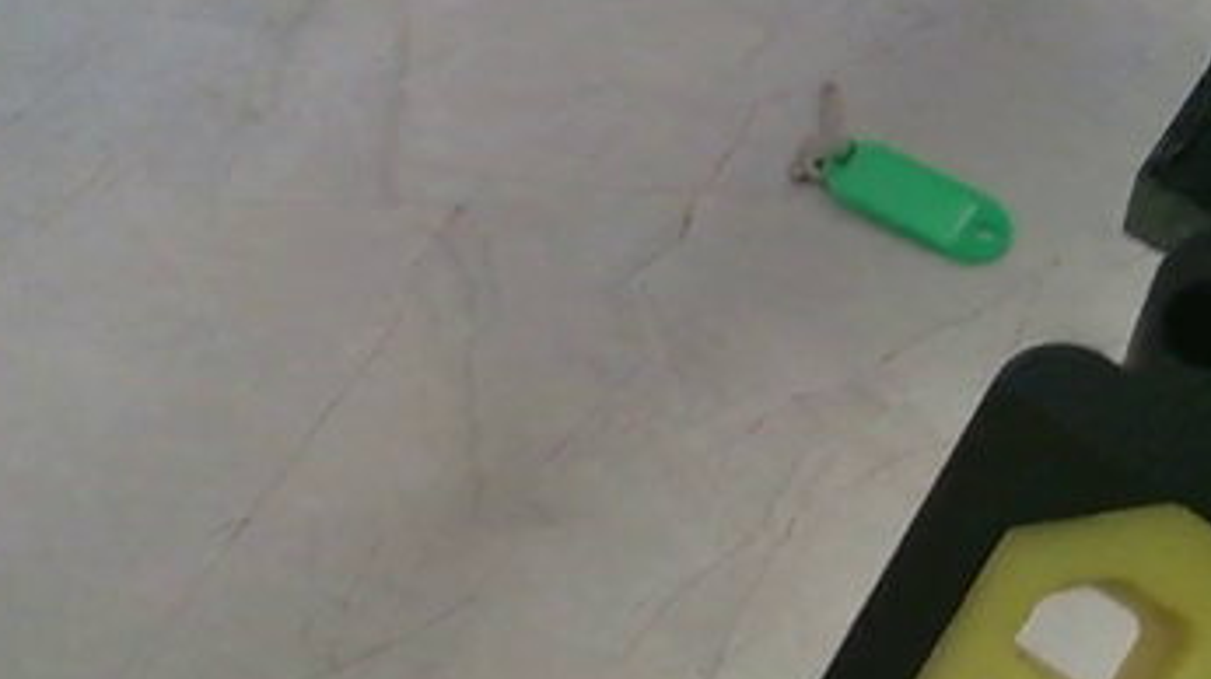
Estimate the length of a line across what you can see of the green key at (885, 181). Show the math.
Physical span ≈ 5.6 cm
Opposite edges: (818, 134), (996, 258)
Apparent span = √((996 − 818)² + (258 − 134)²) = 217 px
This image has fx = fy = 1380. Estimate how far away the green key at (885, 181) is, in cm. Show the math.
Depth = focal length × physical span ÷ apparent span = 1380 × 5.6 ÷ 217 = 35.6 cm
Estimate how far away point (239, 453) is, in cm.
29.0
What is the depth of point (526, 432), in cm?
29.6
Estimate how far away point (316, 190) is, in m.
0.330
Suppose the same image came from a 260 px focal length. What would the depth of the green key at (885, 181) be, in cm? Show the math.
Depth = focal length × physical span ÷ apparent span = 260 × 5.6 ÷ 217 = 6.7 cm
